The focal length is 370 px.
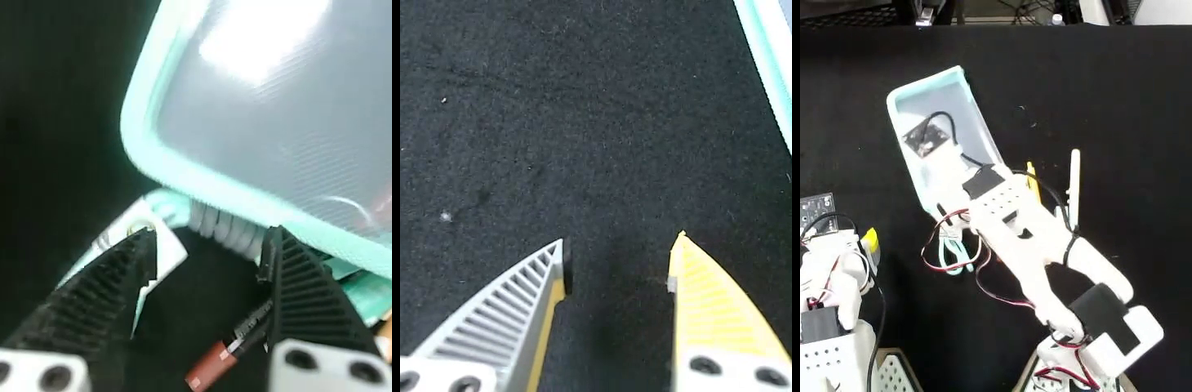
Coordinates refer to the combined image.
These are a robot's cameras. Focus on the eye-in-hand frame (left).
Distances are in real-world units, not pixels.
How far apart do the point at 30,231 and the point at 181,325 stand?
80 millimetres

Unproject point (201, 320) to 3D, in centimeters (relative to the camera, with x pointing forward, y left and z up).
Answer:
(17.2, -0.2, -5.7)

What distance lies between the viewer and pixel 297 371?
0.075 meters

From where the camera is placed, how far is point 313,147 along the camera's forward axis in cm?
16.1

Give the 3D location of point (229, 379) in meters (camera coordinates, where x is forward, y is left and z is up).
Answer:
(0.178, -0.016, -0.087)

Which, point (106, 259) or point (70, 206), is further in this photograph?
point (70, 206)

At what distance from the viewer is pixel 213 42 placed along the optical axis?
15.3 cm

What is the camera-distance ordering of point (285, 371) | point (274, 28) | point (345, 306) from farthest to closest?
point (274, 28) → point (345, 306) → point (285, 371)

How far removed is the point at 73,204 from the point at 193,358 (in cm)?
9.1

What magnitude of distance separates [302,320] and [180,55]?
0.368 ft

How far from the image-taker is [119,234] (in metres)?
0.158

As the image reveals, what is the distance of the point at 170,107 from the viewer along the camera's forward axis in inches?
6.16

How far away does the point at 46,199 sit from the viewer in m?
0.160

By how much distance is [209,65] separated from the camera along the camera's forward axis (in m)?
0.154

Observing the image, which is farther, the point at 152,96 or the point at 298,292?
the point at 152,96

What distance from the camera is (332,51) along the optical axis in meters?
0.154

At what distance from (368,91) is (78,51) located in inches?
4.75
